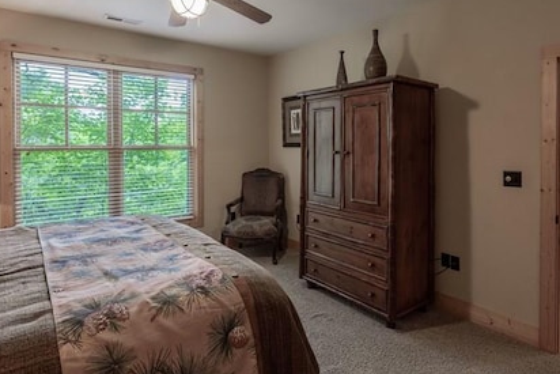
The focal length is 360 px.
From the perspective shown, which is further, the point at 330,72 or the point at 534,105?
the point at 330,72

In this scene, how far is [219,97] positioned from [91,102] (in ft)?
4.75

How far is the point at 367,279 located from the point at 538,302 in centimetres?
115

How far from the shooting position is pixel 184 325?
140 centimetres

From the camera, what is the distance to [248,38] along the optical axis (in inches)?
160

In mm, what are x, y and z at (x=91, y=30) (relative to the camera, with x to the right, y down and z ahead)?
(-1929, -1616, 3623)

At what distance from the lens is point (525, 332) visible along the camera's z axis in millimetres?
2630

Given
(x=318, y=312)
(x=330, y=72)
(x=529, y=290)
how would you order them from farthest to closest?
(x=330, y=72)
(x=318, y=312)
(x=529, y=290)

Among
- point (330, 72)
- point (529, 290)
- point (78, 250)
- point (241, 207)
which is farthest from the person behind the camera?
point (241, 207)

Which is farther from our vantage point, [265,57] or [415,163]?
[265,57]

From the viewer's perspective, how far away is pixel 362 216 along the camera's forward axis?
299 cm

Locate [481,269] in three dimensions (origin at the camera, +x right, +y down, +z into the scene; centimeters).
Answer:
(156, 62, 286)

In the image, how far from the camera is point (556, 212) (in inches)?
94.0

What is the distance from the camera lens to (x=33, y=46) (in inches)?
131

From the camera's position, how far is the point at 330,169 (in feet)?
10.7

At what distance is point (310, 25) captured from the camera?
357cm

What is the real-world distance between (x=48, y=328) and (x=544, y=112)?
2920mm

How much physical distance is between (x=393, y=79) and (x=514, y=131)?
3.07ft

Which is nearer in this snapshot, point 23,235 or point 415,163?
point 23,235

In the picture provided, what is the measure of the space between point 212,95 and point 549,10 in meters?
3.45

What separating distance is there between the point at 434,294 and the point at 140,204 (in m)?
3.13

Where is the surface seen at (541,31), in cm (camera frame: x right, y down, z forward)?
(178, -106, 234)

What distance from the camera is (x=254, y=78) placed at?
15.7 feet
